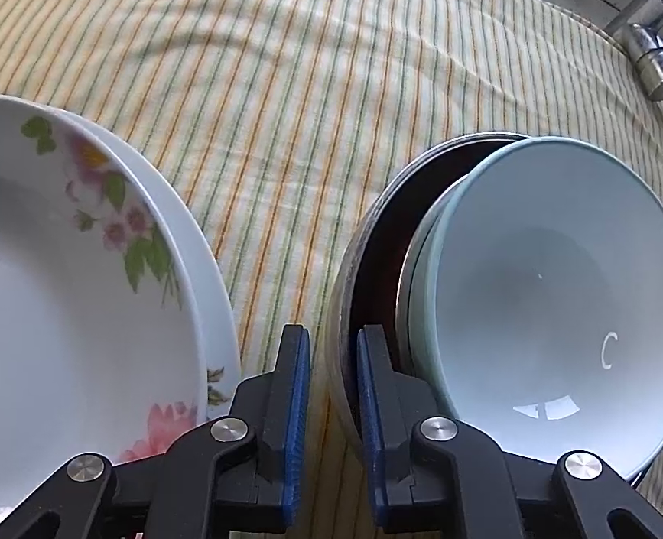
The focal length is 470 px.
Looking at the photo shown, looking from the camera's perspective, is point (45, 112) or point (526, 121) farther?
point (526, 121)

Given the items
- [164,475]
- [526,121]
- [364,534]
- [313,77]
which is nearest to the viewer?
[164,475]

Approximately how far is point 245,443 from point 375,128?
0.587 feet

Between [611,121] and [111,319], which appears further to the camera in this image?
[611,121]

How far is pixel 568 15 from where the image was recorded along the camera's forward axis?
323mm

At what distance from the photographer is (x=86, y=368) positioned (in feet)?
0.447

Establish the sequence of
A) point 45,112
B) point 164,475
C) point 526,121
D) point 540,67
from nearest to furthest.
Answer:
point 164,475, point 45,112, point 526,121, point 540,67

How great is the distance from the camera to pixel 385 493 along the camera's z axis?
7.1 cm

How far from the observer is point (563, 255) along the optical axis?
141 mm

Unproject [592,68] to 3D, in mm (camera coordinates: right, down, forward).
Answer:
(205, -152, 302)

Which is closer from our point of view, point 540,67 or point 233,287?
point 233,287

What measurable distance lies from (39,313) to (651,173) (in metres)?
0.383

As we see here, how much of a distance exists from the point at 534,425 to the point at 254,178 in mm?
148

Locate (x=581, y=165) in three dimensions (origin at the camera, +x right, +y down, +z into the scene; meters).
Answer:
(0.080, -0.031, 0.132)

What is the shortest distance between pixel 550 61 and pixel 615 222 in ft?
0.685

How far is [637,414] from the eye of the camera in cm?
12.4

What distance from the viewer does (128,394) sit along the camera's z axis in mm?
129

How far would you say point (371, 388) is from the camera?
0.312 feet

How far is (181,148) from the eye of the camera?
7.66 inches

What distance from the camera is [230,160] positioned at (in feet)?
0.657

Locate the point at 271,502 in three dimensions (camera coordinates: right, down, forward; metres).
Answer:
(-0.010, 0.038, 0.070)

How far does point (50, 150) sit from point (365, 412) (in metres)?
0.124

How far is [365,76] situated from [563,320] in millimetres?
158
